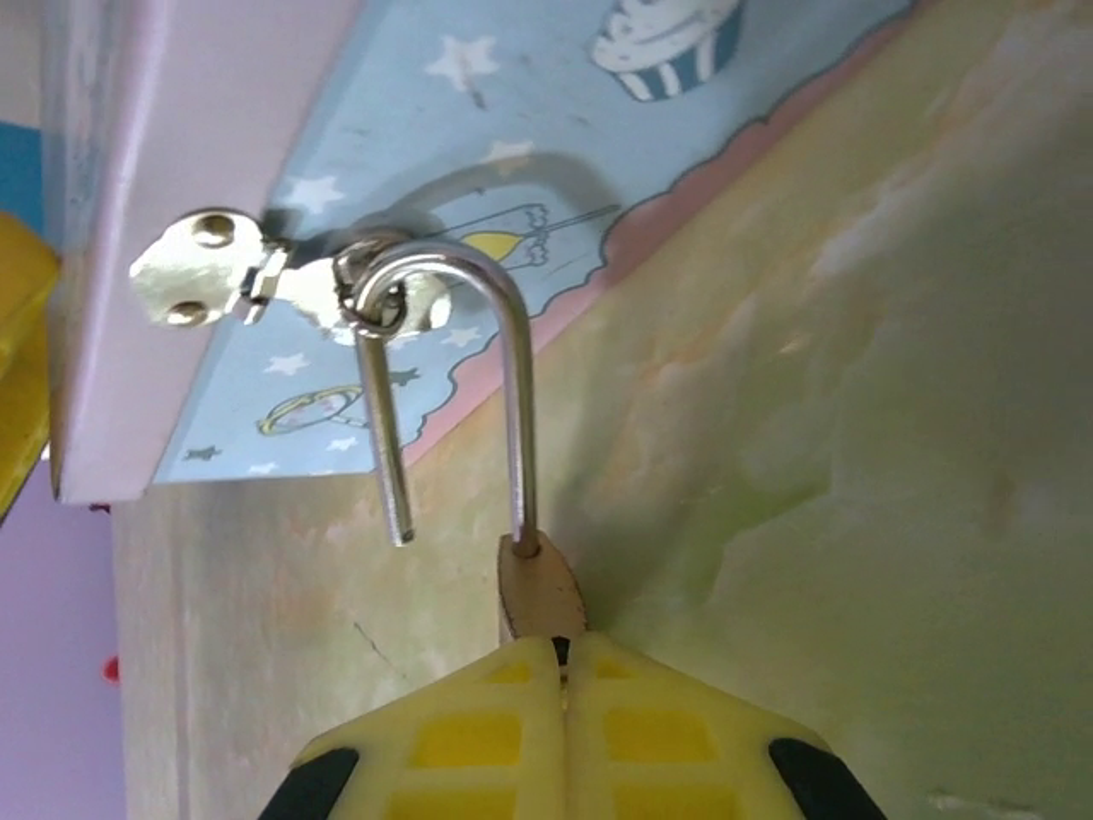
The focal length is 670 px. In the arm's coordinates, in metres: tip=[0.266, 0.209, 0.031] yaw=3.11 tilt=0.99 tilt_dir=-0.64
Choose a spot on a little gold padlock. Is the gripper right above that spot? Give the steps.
Little gold padlock: at (540, 597)
Where the gripper would land: (667, 642)
Offset right in the image: about -0.017 m
Offset up in the image: about 0.006 m
Image right, in the arm's axes = (cos(yaw), sin(yaw)) = (cos(3.11), sin(3.11)) = (-1.000, 0.032)
Image up, in the arm's axes = (-sin(yaw), cos(yaw)) = (-0.032, -1.000)
Move = offset right * image right + offset up * image up = -0.017 * (-1.000, 0.032) + 0.006 * (-0.032, -1.000) = (0.017, -0.007) m
Target = tip + move = (0.266, 0.209) + (0.017, -0.007) = (0.283, 0.202) m
Length of the move = sqrt(0.017^2 + (-0.007)^2) = 0.018 m
Lined up (within 0.02 m)? 0.018 < 0.02, so yes
